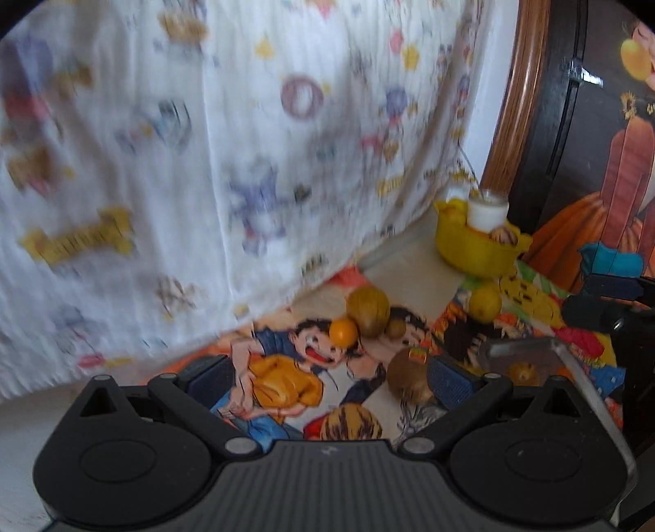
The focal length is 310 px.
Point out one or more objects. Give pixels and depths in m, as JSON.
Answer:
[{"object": "white jar", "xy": [487, 211], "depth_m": 0.476}, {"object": "cartoon mat", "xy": [282, 380], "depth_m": 0.290}, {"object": "white printed cloth", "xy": [212, 156], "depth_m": 0.162}, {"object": "yellow bowl", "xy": [476, 245], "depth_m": 0.482}]

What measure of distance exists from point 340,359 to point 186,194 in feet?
0.784

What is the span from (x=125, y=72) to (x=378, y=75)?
7.97 inches

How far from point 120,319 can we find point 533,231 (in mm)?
977

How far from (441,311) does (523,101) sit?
0.507m

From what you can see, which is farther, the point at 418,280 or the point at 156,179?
the point at 418,280

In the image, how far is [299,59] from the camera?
6.44 inches

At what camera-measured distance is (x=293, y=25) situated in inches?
5.79

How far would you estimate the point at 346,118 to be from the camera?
219 millimetres

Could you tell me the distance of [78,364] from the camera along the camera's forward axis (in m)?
0.159

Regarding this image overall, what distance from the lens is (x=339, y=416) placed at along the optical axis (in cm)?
22.2

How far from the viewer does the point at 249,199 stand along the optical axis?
0.195m

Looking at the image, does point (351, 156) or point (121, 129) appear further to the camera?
point (351, 156)

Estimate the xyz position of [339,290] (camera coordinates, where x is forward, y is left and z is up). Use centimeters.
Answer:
(42.8, -1.3, -1.0)

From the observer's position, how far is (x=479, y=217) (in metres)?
0.491

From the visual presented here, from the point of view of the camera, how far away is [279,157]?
0.637 ft

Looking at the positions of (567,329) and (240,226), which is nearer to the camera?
(240,226)

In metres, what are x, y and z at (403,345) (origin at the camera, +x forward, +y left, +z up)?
(0.365, -0.091, -0.077)
